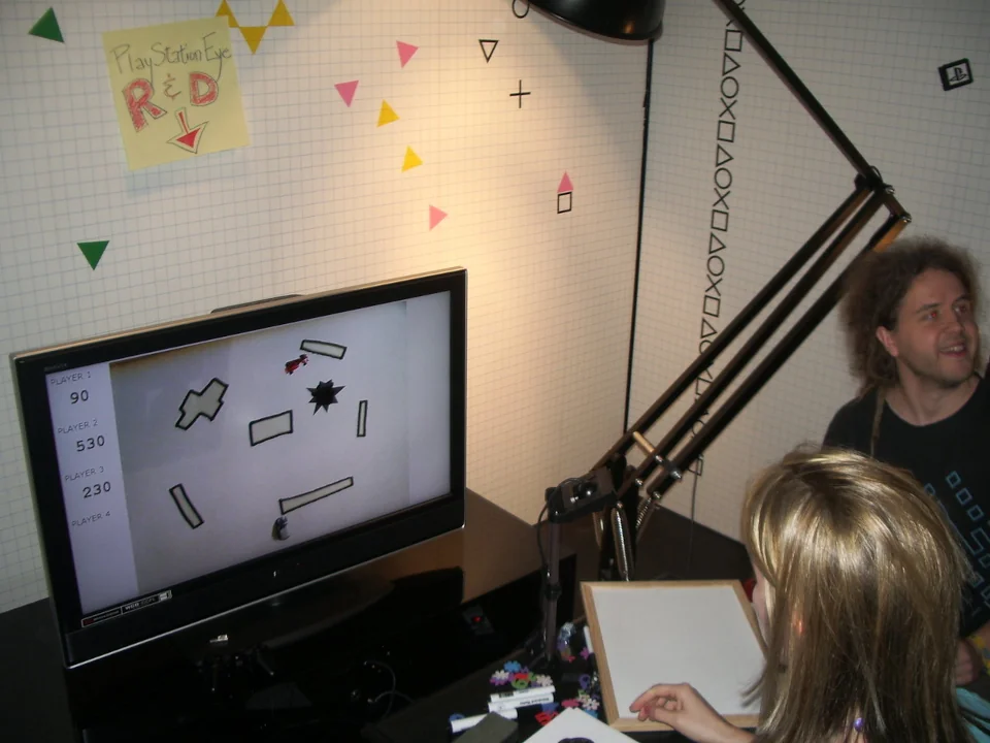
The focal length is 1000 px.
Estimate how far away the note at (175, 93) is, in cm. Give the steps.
Opposite edges: (164, 23), (188, 158)
True span ≈ 28.6 cm
Span in pixels = √((188 - 164)² + (158 - 23)²) = 137 px
Distance from the camera = focal length × true span / span in pixels = 1000 × 28.6 / 137 = 208.8 cm
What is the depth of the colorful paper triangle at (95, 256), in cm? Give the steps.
Opposite edges: (77, 244), (108, 244)
True span ≈ 6.5 cm
Span in pixels = 108 - 77 = 31 px
Distance from the camera = focal length × true span / span in pixels = 1000 × 6.5 / 31 = 209.7 cm
